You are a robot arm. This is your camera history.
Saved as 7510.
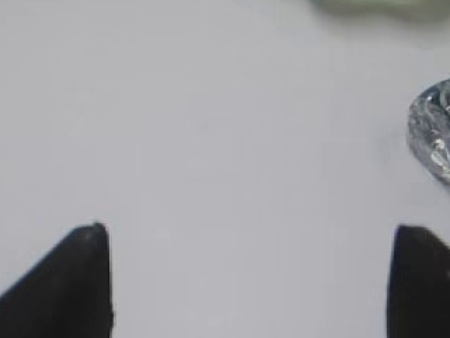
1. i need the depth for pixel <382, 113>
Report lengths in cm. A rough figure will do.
Approximately 46 cm.
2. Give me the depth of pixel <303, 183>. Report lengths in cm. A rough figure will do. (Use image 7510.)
Approximately 43 cm.
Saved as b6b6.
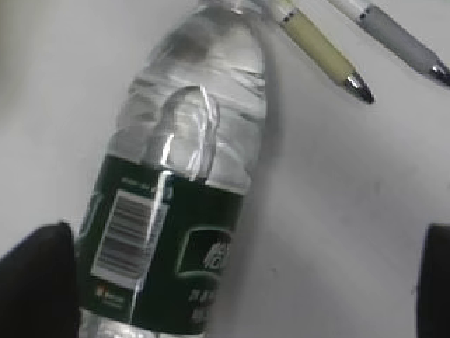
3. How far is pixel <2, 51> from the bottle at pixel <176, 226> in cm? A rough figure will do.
Approximately 13 cm.
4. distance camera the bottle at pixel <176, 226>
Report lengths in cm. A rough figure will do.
Approximately 25 cm.
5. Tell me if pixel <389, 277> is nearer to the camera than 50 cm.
Yes.
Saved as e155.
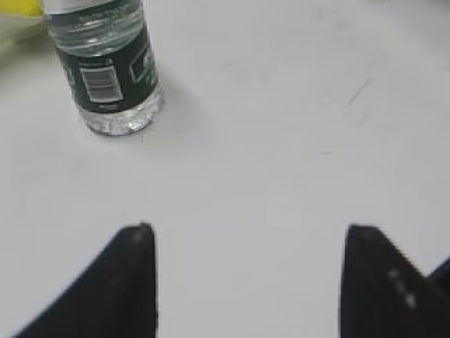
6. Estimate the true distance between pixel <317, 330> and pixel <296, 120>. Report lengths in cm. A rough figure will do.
Approximately 15 cm.
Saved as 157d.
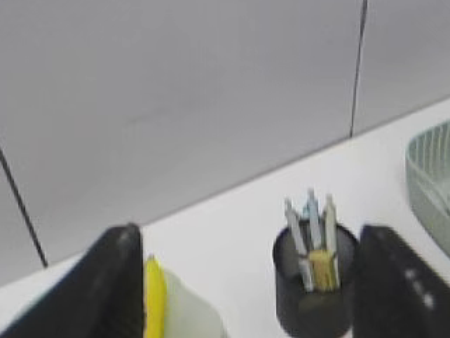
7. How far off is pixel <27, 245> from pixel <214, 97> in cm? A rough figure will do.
Approximately 25 cm.
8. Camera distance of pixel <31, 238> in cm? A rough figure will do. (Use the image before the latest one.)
Approximately 43 cm.
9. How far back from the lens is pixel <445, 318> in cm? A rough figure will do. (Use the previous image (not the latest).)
Approximately 9 cm.
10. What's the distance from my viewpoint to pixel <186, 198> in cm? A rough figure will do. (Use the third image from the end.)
Approximately 25 cm.
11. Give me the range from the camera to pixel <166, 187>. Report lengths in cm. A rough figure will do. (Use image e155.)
Approximately 44 cm.
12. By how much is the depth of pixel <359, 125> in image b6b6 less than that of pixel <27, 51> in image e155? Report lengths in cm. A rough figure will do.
21 cm.
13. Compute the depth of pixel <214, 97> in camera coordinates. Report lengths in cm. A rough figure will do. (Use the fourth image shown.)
Approximately 71 cm.
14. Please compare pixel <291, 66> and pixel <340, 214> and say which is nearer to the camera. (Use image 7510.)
Pixel <340, 214>.
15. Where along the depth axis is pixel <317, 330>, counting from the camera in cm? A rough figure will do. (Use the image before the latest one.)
Approximately 37 cm.
